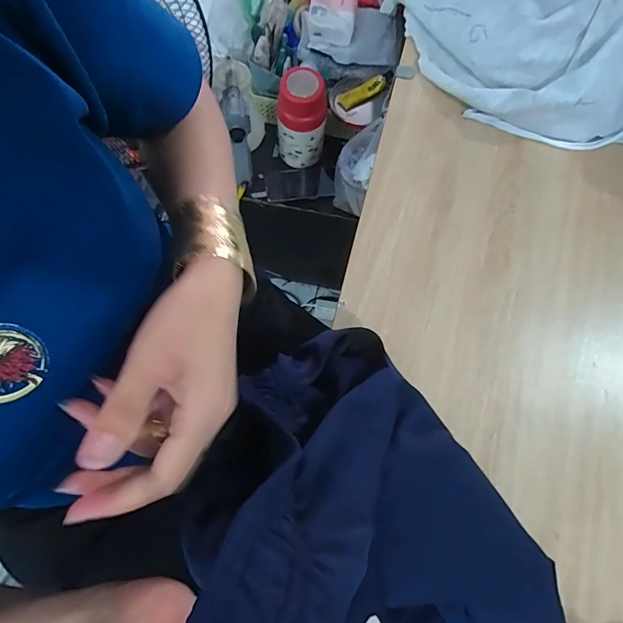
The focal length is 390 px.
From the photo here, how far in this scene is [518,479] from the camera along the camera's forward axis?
380 mm

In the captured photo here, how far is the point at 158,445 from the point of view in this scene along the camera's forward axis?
0.758 ft

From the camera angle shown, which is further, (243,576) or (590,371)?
(590,371)

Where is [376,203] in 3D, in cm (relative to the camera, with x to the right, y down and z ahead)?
(7.7, -12.8, 46.3)

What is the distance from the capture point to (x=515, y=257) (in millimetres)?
446

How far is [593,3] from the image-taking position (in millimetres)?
456

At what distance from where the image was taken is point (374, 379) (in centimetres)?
36.0

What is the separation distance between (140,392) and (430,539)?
0.26 m

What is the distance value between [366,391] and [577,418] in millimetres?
233

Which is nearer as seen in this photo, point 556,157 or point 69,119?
point 69,119

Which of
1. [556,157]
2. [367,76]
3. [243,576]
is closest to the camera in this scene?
[243,576]

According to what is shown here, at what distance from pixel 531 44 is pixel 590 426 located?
43.4 cm

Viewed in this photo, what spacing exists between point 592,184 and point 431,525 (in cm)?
43.8

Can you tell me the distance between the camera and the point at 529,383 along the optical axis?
41.2cm

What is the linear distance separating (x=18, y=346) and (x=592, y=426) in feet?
1.60

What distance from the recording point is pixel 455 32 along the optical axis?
0.52m

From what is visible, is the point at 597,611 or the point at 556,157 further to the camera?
the point at 556,157

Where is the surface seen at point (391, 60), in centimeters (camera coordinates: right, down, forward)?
(16.8, -53.0, 82.3)

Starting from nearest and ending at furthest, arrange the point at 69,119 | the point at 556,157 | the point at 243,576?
the point at 243,576, the point at 69,119, the point at 556,157

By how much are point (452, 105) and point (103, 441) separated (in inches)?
21.88

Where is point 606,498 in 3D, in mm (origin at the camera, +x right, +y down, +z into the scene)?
(285, 181, 377)

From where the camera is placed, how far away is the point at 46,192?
18.1cm

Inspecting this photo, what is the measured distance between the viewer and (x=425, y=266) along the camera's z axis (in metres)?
0.43
